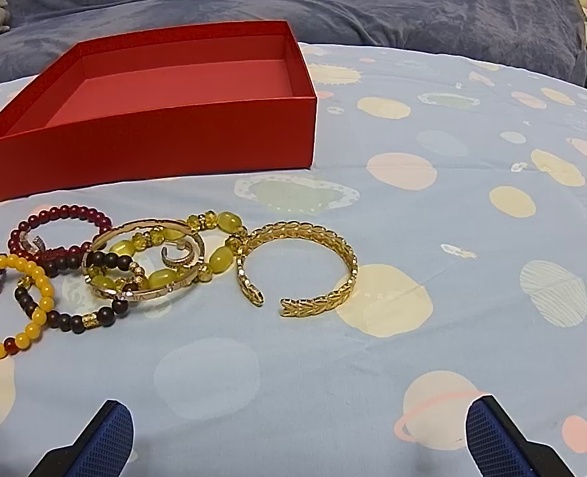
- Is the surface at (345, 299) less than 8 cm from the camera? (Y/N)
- N
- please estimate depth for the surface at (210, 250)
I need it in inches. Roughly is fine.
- Close to 8 in.
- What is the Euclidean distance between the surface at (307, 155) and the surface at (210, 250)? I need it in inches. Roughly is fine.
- About 4 in apart.
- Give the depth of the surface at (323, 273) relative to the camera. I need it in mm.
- I'd estimate 202 mm.
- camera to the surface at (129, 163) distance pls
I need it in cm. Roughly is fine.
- It's 25 cm away.
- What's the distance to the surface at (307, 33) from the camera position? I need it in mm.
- About 861 mm from the camera.
